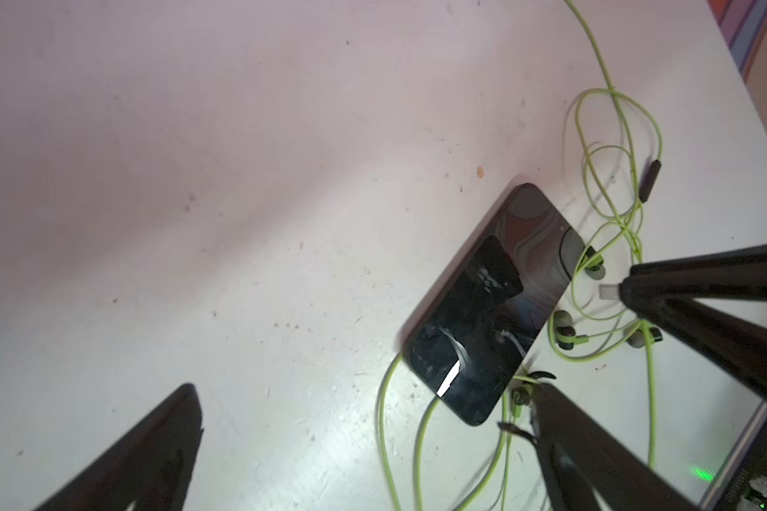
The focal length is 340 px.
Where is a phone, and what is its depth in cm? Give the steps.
Location: (472, 337)
Opposite edges: (435, 394), (560, 213)
Apparent size = √((560 - 435)² + (394 - 213)²) = 220 px
Actual size ≈ 15.1 cm
Distance from the camera = focal length · actual size / apparent size = 340 · 15.1 / 220 = 23.3 cm
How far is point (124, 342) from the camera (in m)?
0.168
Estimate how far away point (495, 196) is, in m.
0.241
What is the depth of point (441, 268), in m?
0.226
